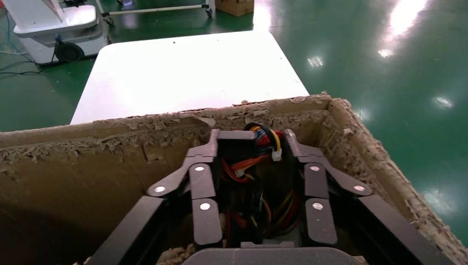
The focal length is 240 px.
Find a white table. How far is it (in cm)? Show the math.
Pixel: (187, 66)
Opposite edges: (85, 84), (288, 61)
Size in the image = √((288 - 85)² + (84 - 61)²) = 204 px
Real size ≈ 56.9 cm
Distance from the camera = focal length · real size / size in the image = 240 · 56.9 / 204 = 66.9 cm
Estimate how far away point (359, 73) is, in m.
1.874
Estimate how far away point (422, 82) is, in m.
1.798
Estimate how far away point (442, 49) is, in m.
2.108
